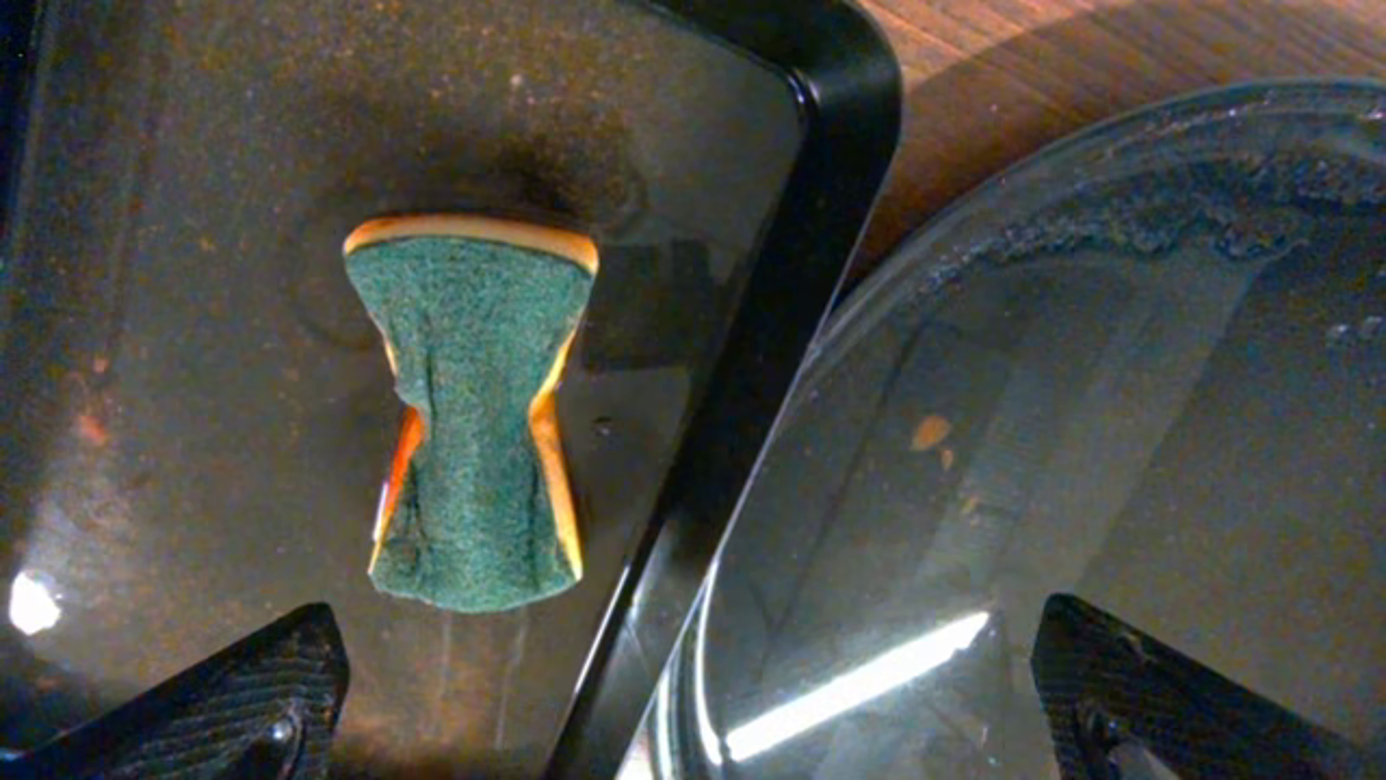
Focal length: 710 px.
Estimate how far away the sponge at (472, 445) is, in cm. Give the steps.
Physical span ≈ 9.4 cm
Endpoints: (472, 217), (472, 612)
Span in pixels = 612 - 217 = 395 px
Depth = focal length × physical span / span in pixels = 710 × 9.4 / 395 = 16.9 cm
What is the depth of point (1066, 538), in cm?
24.3
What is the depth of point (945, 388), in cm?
21.6
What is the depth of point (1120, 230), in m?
0.209
